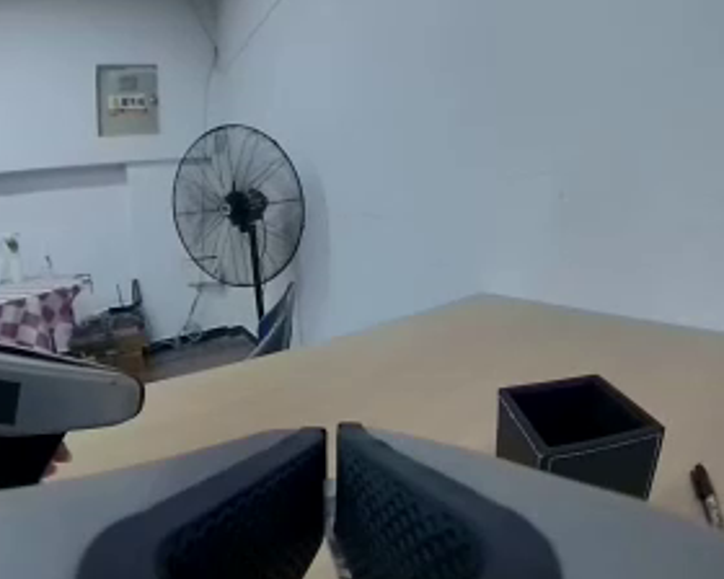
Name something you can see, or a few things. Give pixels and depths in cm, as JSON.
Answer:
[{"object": "holder", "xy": [583, 432], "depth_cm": 30.1}]

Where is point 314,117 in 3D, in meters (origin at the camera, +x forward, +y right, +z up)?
(1.528, -0.198, 0.721)

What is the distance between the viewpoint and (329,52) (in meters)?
1.35

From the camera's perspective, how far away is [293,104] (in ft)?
5.43

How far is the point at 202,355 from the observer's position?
8.464ft

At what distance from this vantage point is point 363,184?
1.35 m

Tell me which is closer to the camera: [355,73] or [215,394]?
[215,394]

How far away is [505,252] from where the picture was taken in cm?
93.3

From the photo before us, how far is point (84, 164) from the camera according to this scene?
2.21m

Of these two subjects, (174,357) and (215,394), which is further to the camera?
(174,357)

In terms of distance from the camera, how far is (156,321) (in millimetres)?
2678

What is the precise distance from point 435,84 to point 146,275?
8.004 feet

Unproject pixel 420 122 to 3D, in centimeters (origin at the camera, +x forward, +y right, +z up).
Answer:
(106.4, 17.5, 48.0)

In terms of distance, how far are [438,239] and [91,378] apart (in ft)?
3.39

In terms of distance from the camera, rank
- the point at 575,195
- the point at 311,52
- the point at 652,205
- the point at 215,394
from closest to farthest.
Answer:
1. the point at 215,394
2. the point at 652,205
3. the point at 575,195
4. the point at 311,52

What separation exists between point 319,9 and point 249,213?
3.072 ft

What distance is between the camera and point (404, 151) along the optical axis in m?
1.15

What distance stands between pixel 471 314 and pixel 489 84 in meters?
0.55
